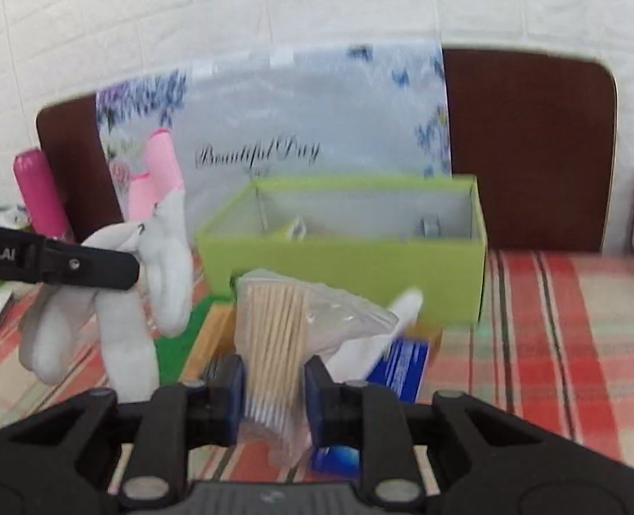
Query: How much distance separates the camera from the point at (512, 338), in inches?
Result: 14.2 in.
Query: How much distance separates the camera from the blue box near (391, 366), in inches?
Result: 11.4 in.
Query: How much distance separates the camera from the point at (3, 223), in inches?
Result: 24.9 in.
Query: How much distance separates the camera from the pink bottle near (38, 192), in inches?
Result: 22.8 in.
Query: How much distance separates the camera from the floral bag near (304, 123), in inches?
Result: 19.5 in.
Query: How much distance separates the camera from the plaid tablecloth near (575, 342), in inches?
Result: 13.3 in.
